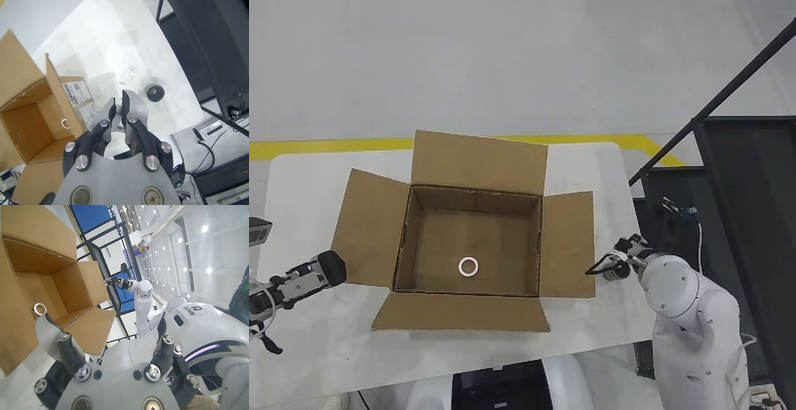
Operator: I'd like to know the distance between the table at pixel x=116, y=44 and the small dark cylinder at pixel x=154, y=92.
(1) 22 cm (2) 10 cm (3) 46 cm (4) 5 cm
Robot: (1)
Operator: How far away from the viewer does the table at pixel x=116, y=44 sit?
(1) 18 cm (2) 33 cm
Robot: (2)
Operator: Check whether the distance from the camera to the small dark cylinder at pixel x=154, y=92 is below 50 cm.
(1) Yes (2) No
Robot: (1)
